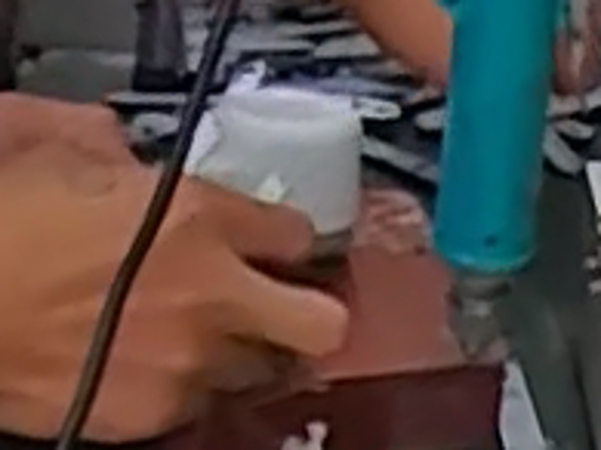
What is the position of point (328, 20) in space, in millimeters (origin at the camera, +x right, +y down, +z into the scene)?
(16, -117, 1068)

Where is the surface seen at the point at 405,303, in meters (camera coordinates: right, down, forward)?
(0.042, 0.031, 0.736)

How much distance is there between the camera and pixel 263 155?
26.59 inches

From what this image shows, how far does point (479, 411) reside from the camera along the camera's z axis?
68.2 centimetres

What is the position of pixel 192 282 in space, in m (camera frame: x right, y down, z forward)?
(-0.034, 0.018, 0.585)

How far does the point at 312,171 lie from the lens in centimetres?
68.4

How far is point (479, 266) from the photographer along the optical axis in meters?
0.637

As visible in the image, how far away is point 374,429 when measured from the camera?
67.4 cm

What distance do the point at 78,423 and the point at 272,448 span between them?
111 millimetres

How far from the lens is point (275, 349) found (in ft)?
1.996

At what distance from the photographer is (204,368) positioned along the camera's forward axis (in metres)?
0.602

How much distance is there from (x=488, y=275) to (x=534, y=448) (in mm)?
81

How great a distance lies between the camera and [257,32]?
1048mm

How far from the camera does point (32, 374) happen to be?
1.866 feet
